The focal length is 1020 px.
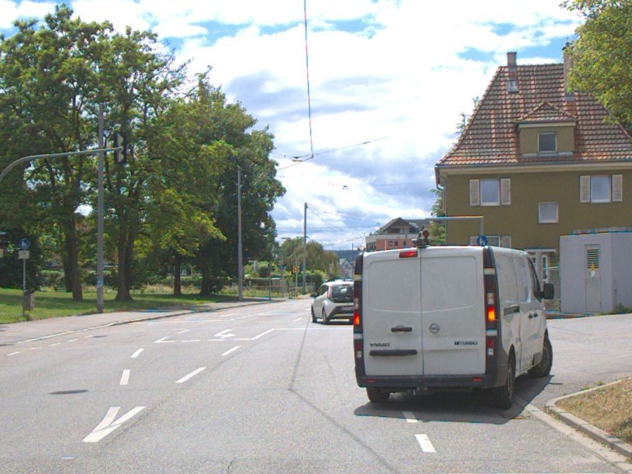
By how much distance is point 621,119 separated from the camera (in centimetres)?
1256

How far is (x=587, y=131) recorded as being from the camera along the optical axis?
5262cm

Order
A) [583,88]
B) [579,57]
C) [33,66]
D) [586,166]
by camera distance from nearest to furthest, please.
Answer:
[583,88] → [579,57] → [586,166] → [33,66]

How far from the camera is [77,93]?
57.4 meters

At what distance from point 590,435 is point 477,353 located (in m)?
2.10

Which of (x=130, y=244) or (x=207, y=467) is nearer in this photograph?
(x=207, y=467)

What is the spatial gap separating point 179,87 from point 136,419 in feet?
193

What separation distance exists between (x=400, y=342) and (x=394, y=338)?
0.28 feet

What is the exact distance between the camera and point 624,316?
29831mm

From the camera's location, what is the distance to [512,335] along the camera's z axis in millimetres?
12576

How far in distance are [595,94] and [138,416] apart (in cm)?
629

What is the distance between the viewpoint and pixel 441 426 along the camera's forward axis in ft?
36.3

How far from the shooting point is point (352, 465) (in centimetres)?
874

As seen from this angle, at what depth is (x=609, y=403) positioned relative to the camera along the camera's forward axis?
12.0m

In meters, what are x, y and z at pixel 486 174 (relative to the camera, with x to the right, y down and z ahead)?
(8.60, -2.97, 52.12)

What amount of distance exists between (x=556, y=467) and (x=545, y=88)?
48.5 metres

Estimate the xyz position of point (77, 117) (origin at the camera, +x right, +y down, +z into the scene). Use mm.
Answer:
(-13950, -6672, 59715)

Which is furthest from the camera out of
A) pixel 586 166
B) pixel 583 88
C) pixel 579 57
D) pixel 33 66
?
pixel 33 66

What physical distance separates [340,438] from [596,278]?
86.8 ft

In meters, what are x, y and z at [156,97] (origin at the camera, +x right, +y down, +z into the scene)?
(-9.66, -8.04, 62.05)

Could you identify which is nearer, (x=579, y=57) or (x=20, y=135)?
(x=579, y=57)

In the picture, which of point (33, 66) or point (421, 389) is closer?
point (421, 389)

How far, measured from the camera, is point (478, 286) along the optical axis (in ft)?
39.7
